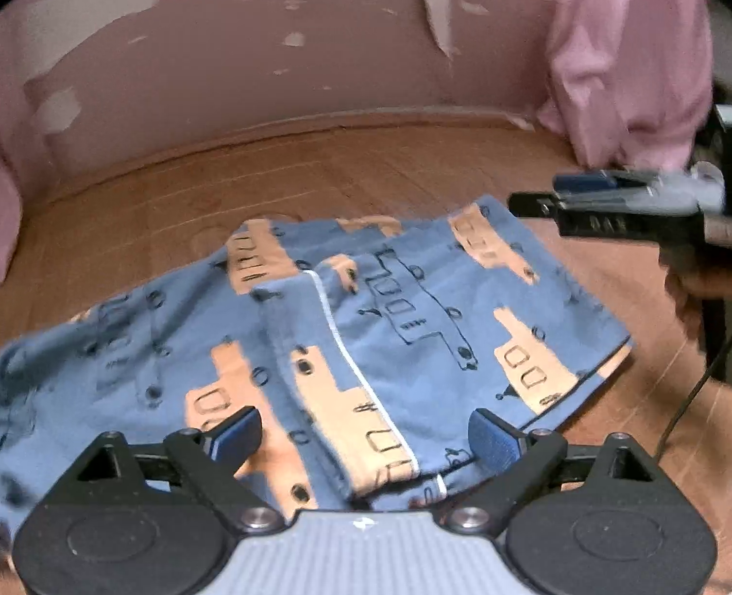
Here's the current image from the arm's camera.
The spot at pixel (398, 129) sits 0.458 meters from the camera.
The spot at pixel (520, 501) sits 0.060 meters from the camera.
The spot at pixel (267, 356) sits 0.169 meters from the camera.
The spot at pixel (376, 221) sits 0.266 meters from the camera.
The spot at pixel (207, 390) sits 0.153 meters from the camera.
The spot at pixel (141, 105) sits 0.360 meters from the camera.
